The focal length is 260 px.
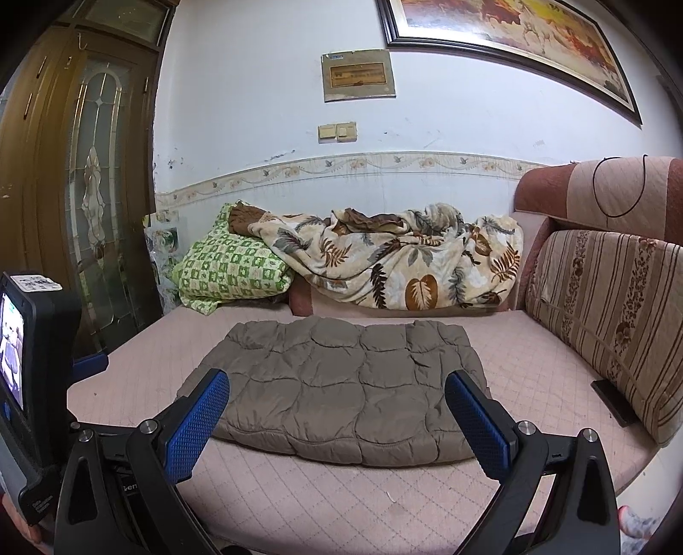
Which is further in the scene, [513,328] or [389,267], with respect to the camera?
[389,267]

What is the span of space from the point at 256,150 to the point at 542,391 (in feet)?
4.55

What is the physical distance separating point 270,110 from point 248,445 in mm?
1312

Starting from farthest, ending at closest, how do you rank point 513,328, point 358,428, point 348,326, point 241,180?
point 241,180, point 513,328, point 348,326, point 358,428

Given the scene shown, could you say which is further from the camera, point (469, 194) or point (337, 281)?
point (469, 194)

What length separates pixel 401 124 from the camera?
3.107 ft

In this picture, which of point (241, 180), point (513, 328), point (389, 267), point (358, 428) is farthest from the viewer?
point (241, 180)

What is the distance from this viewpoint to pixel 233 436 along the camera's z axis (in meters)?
0.33

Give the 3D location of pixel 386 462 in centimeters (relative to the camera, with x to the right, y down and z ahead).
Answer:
(6.5, 22.1, 29.0)

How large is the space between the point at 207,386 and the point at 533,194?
115.8 cm

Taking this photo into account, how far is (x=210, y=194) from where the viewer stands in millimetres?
1174

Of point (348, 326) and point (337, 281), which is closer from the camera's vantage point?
point (348, 326)

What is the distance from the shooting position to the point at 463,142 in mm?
921

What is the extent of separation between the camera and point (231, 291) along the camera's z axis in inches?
34.96

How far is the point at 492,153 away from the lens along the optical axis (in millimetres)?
909

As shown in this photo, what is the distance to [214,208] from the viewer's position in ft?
3.91

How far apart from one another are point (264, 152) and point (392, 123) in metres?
0.60

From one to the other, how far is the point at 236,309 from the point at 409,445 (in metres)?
0.81

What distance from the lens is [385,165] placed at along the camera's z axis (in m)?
1.02

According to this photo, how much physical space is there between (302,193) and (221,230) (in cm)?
39.4

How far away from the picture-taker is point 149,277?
1146mm

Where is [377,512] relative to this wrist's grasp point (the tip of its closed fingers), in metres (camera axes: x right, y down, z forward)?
(0.050, 0.239, 0.116)

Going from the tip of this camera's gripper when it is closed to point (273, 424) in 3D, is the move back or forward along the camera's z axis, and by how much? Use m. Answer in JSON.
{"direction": "forward", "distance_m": 0.191}

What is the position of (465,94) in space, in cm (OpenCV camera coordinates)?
(58.7, -91.7, 83.6)

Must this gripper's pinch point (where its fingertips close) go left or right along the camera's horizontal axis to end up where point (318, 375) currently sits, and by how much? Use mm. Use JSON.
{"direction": "left", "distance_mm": 31}

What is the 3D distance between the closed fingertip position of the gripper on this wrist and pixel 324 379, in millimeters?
278

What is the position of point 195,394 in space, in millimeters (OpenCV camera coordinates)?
(-56, 40, 88)
